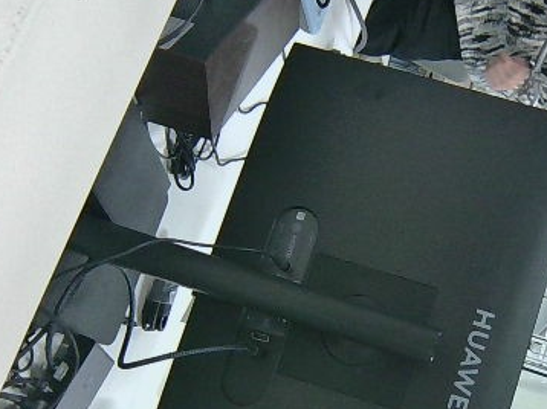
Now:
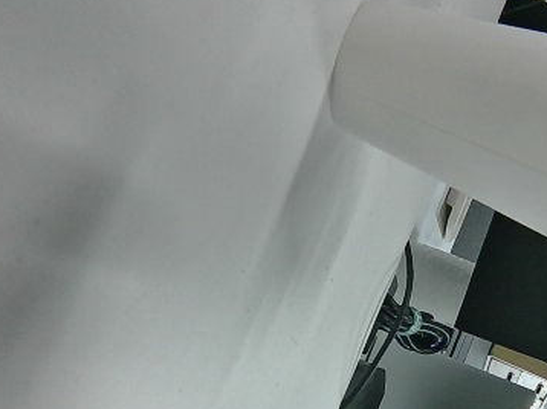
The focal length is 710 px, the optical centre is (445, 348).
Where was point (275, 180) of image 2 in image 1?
out of view
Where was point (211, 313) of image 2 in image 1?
out of view
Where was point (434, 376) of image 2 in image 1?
out of view
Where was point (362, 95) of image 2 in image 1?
out of view
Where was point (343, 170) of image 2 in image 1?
out of view
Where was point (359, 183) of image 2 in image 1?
out of view
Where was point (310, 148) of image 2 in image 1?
out of view
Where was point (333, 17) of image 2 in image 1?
out of view
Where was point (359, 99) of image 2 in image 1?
out of view
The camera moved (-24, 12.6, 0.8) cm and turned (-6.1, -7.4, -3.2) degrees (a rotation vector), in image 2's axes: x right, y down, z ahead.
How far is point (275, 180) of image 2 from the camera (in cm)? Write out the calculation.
In image 1: out of view, so can't triangulate
Depth by eye ≈ 25.6 cm
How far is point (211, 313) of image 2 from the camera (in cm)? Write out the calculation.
In image 1: out of view, so can't triangulate
Depth by eye ≈ 24.9 cm
